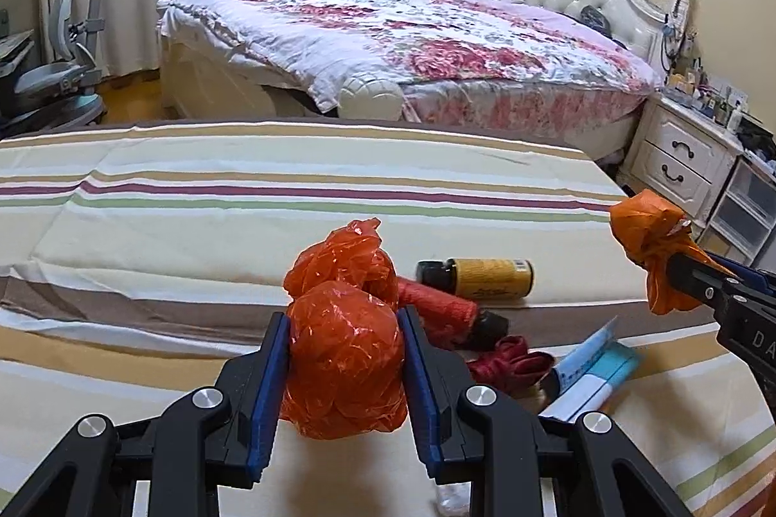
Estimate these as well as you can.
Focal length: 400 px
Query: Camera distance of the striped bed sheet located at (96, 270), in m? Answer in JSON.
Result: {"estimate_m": 0.222}
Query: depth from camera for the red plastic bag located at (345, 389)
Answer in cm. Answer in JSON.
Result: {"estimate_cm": 9.8}
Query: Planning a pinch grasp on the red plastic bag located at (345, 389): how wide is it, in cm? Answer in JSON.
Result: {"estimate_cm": 2.9}
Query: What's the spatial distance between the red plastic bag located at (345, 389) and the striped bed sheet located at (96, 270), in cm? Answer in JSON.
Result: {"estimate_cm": 20.5}
